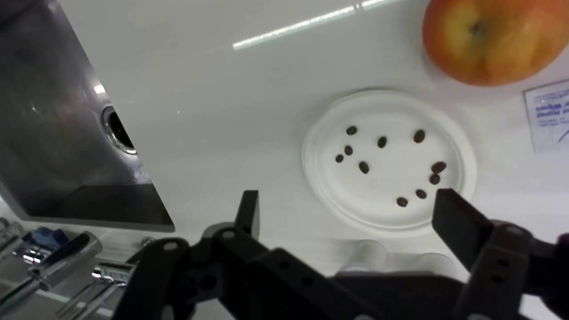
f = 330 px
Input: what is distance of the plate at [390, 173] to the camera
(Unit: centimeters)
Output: 29.9 cm.
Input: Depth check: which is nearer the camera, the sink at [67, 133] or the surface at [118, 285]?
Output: The surface at [118, 285].
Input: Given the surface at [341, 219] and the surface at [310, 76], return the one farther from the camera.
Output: The surface at [341, 219].
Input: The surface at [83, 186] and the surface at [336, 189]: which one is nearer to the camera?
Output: The surface at [336, 189].
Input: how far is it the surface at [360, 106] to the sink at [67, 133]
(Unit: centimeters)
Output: 83.2 cm.
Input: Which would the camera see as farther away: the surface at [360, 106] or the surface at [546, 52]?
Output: The surface at [360, 106].
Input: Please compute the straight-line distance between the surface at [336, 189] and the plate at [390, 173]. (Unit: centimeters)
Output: 5.8 cm.
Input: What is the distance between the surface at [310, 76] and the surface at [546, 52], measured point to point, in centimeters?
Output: 17.0 cm.
